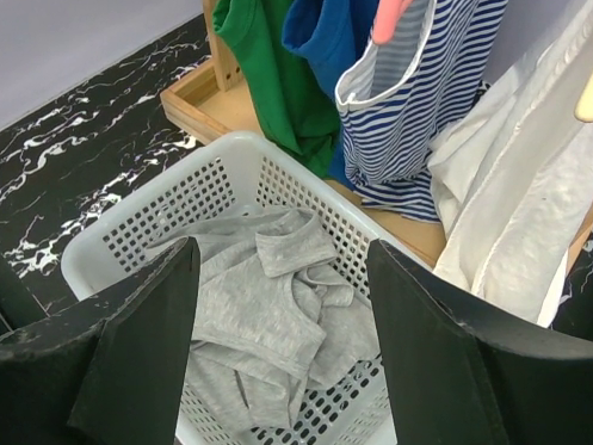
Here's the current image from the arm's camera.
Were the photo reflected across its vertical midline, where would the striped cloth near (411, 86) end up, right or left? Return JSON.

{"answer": "left"}

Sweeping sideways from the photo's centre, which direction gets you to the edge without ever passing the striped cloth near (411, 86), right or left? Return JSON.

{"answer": "left"}

